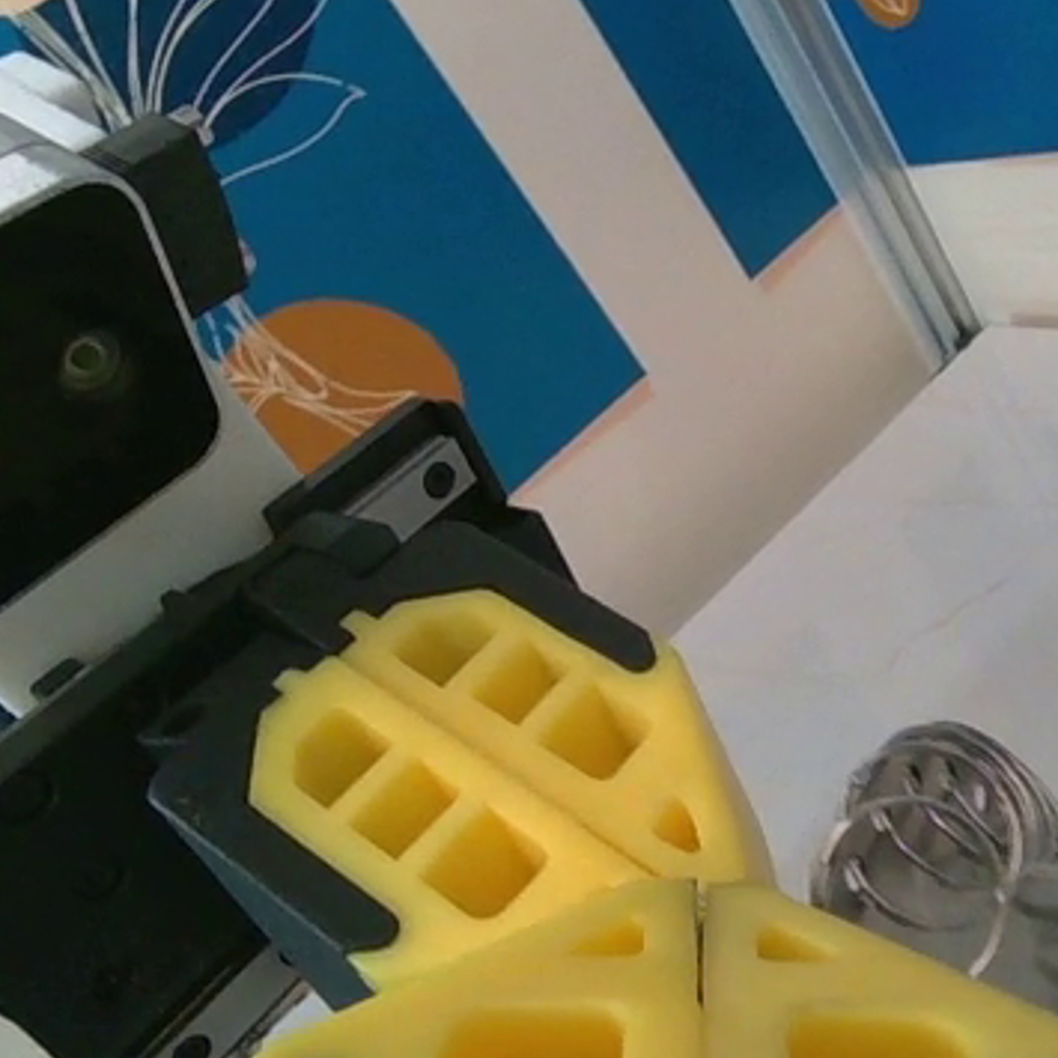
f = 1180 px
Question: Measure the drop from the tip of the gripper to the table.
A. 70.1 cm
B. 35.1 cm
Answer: B.

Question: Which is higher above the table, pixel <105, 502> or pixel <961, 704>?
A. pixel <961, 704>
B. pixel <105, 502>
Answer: B.

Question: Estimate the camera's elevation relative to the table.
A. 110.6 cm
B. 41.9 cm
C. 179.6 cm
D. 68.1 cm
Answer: B.

